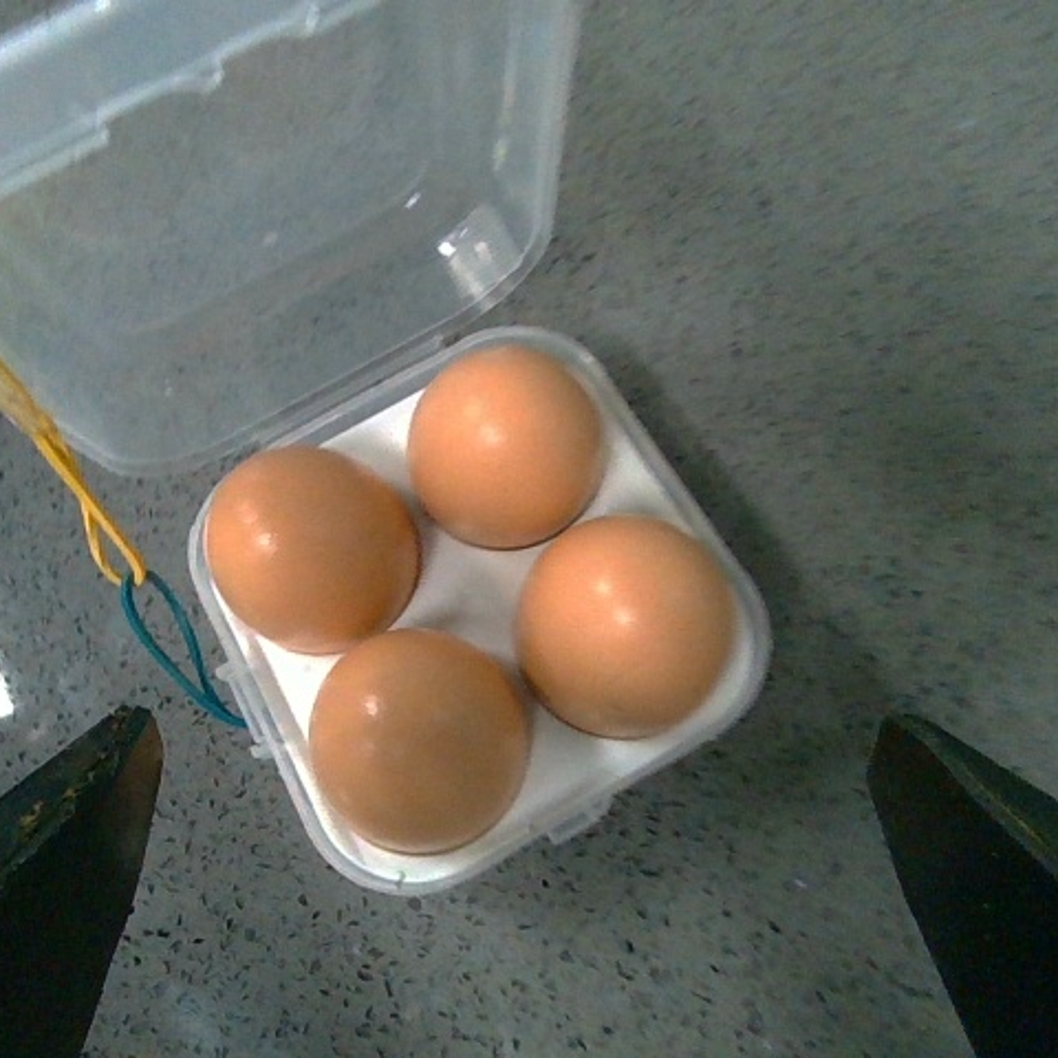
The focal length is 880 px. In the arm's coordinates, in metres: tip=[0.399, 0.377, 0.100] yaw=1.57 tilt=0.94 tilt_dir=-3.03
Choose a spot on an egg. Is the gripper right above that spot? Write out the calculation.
Egg: pixel (419, 726)
Spot straight below the gripper: (518, 801)
Offset right in the image ≈ -0.016 m
Offset up in the image ≈ 0.010 m
Image right, in the arm's axes = (cos(yaw), sin(yaw)) = (cos(1.57), sin(1.57)) = (0.001, 1.000)
Image up, in the arm's axes = (-sin(yaw), cos(yaw)) = (-1.000, 0.001)
Move = offset right · image right + offset up · image up = -0.016 · (0.001, 1.000) + 0.010 · (-1.000, 0.001) = (-0.010, -0.016) m
Target = tip + move = (0.399, 0.377) + (-0.010, -0.016) = (0.389, 0.361) m
Length of the move = √((-0.010)² + (-0.016)²) = 0.019 m
Lined up (within 0.02 m)? 0.019 < 0.02, so yes
